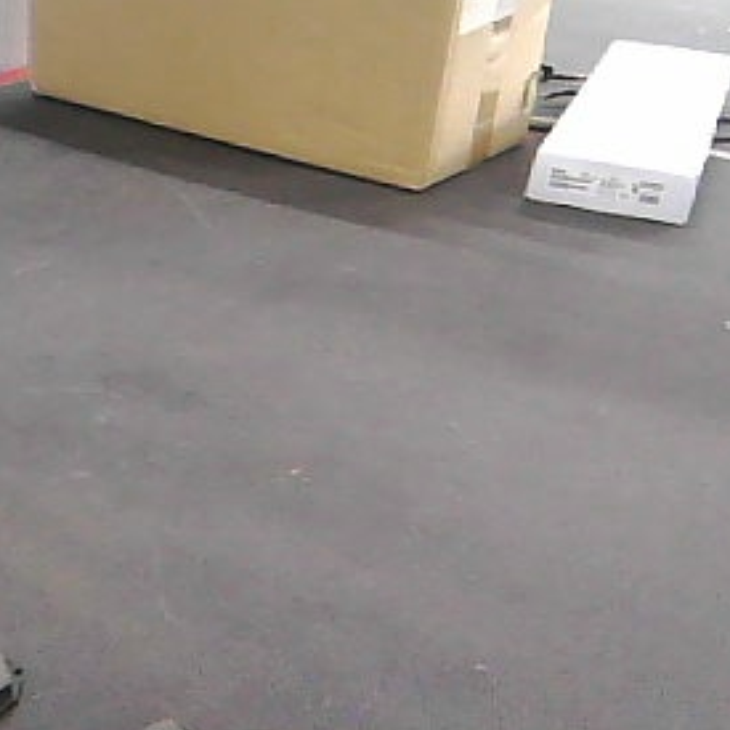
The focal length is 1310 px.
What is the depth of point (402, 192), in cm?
118.8
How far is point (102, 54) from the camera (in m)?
1.317
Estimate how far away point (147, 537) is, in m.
0.658
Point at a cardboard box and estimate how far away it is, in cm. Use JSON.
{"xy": [346, 41], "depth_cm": 117.3}
